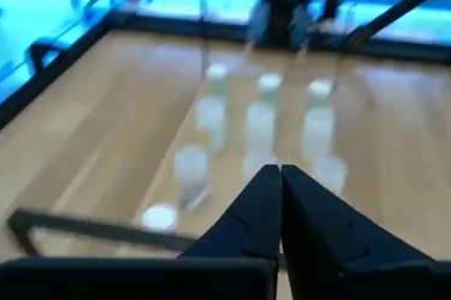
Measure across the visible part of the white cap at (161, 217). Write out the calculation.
Actual size: about 2.7 cm
Edge pixels: (141, 217), (177, 217)
Size in the image = 177 - 141 = 36 px
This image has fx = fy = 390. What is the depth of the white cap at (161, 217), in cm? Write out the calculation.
Depth = focal length * actual size / size in the image = 390 * 2.7 / 36 = 29.2 cm
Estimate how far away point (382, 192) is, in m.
0.461
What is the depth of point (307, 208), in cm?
7.6
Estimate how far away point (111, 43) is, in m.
0.759
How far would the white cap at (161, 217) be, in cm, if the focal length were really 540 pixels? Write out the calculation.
Depth = focal length * actual size / size in the image = 540 * 2.7 / 36 = 40.5 cm
